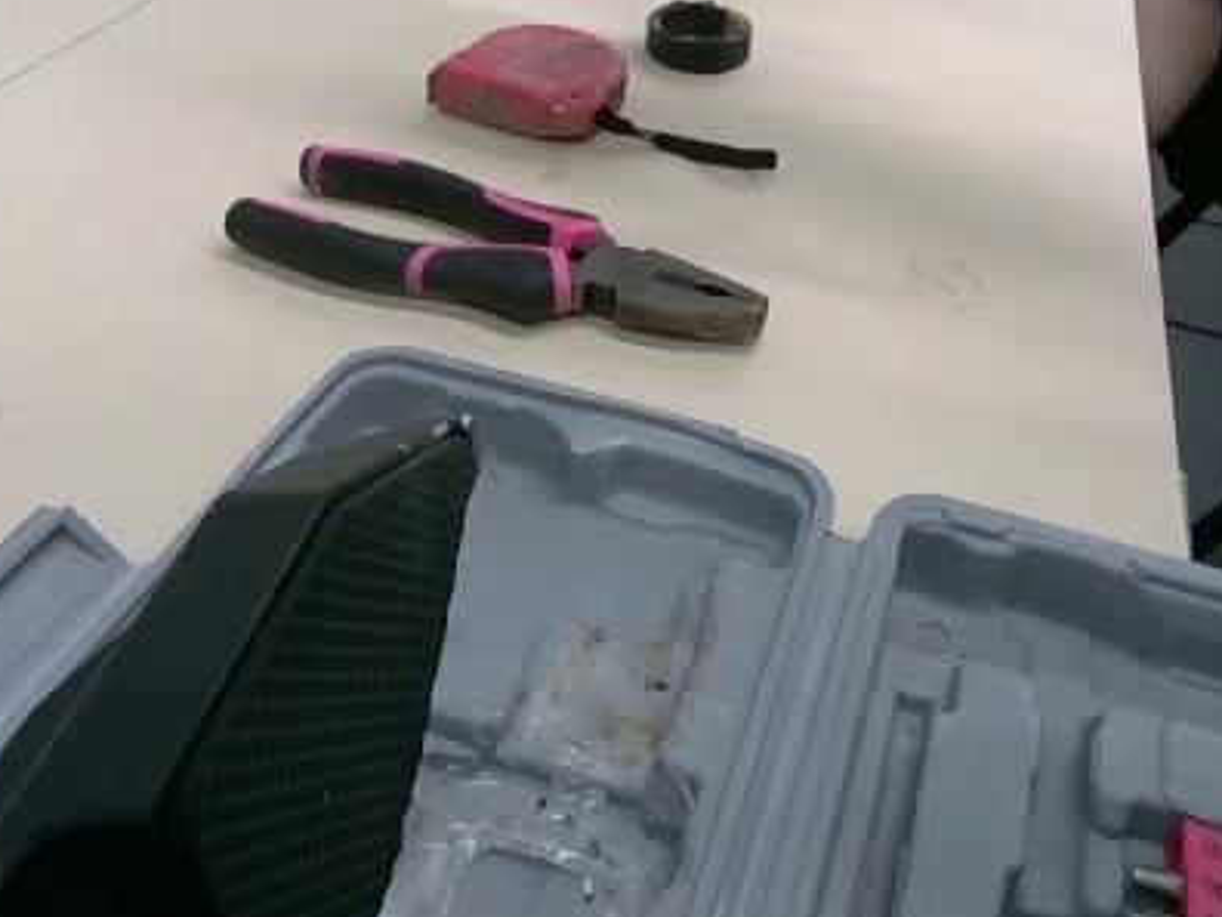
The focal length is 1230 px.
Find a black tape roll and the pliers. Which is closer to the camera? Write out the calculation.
Black tape roll: at (692, 35), depth ≈ 49.8 cm
Pliers: at (541, 267), depth ≈ 33.0 cm
Comparison: 33.0 < 49.8
Closer: pliers
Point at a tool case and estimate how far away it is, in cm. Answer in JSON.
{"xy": [776, 801], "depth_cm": 20.7}
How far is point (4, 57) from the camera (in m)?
0.42
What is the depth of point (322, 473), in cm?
7.8
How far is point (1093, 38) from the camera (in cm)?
56.6
